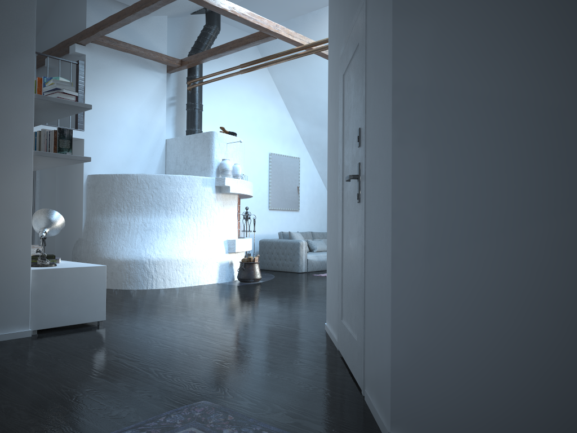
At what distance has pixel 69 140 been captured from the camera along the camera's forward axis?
4158mm

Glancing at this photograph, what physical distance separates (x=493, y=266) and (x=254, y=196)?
8.60m

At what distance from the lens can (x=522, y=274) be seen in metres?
1.66

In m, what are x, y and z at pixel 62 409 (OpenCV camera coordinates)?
(-1.04, 0.89, 2.30)

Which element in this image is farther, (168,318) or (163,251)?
(163,251)

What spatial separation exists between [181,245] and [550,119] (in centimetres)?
598

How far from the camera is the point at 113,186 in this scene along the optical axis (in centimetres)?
716

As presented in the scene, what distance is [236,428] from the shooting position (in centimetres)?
209

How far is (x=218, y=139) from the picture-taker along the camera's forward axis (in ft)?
25.2

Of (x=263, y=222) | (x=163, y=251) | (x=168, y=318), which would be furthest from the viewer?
(x=263, y=222)

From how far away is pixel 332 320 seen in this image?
3.84 meters

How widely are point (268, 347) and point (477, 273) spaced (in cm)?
209

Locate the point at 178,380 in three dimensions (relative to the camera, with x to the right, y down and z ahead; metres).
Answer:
(-0.61, 0.90, 2.76)

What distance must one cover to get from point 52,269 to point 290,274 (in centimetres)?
545

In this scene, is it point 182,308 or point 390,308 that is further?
point 182,308

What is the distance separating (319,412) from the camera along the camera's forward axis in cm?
230

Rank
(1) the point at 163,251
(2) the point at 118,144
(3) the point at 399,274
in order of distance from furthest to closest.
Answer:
(2) the point at 118,144 → (1) the point at 163,251 → (3) the point at 399,274

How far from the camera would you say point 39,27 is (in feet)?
27.5

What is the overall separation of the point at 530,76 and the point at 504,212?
1.50 ft

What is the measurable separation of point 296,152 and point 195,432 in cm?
945

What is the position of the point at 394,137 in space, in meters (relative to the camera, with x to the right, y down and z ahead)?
(0.42, -0.31, 1.99)

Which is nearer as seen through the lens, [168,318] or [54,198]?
[168,318]

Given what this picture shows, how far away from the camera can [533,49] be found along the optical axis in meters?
1.65
